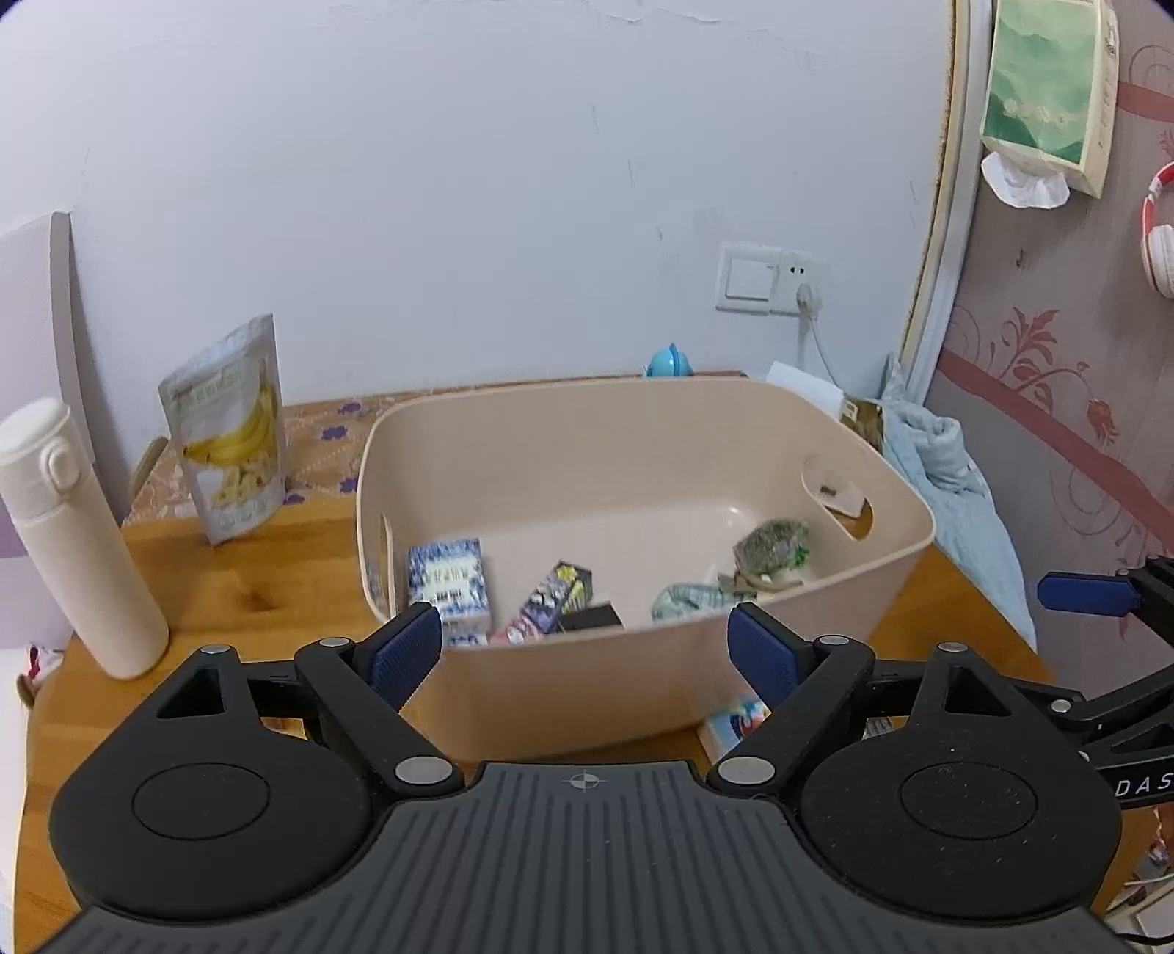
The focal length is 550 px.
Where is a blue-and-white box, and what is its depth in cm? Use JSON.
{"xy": [447, 580], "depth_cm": 31.3}
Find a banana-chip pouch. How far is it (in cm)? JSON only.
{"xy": [228, 432], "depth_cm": 35.0}
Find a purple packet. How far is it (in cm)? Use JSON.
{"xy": [550, 602], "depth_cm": 32.4}
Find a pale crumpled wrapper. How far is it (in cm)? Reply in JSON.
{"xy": [682, 596], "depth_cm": 33.5}
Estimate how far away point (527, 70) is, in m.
0.449
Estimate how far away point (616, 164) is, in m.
0.537
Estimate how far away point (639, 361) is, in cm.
68.5
